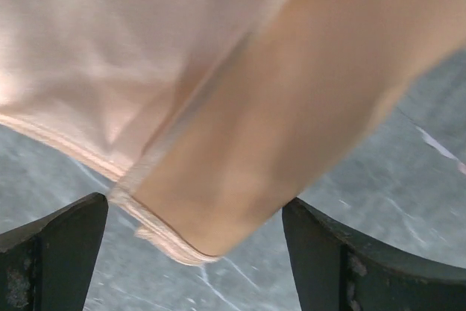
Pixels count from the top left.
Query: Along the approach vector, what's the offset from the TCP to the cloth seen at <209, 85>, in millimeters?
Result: I'd say 23 millimeters.
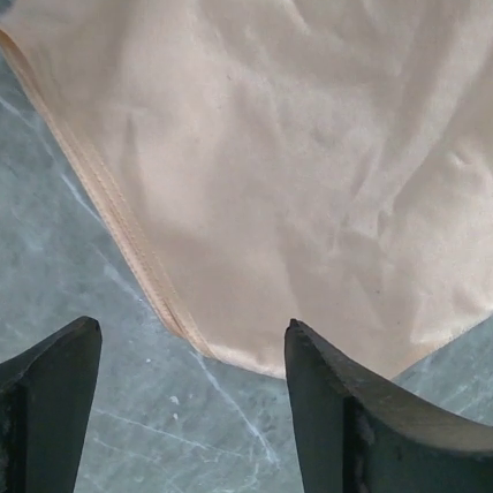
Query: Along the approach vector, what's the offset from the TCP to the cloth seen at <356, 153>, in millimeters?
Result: I'd say 114 millimeters.
